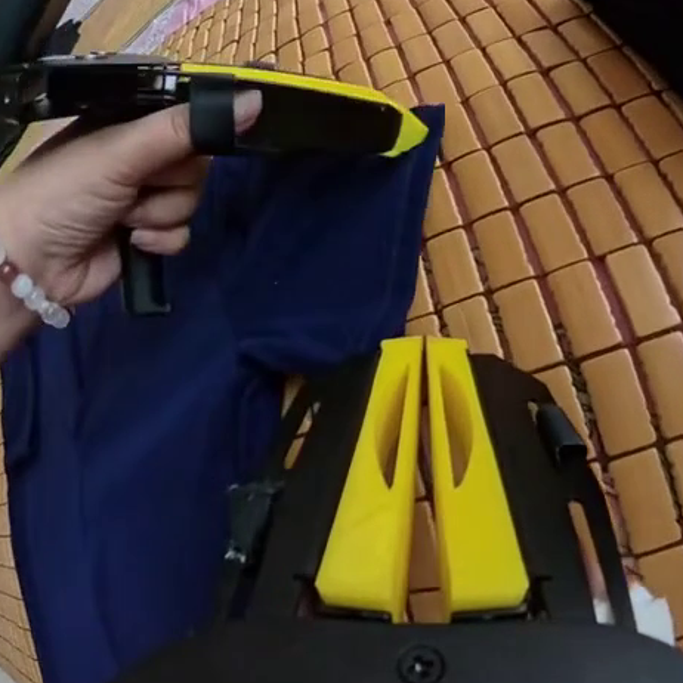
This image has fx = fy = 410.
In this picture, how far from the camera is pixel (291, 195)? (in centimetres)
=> 23.0 centimetres
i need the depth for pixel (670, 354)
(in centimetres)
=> 12.1 centimetres
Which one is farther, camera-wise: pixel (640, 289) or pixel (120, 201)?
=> pixel (120, 201)
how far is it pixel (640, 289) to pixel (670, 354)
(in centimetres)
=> 2.9 centimetres
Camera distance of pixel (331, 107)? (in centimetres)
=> 15.6 centimetres
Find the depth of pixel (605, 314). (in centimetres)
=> 13.7 centimetres
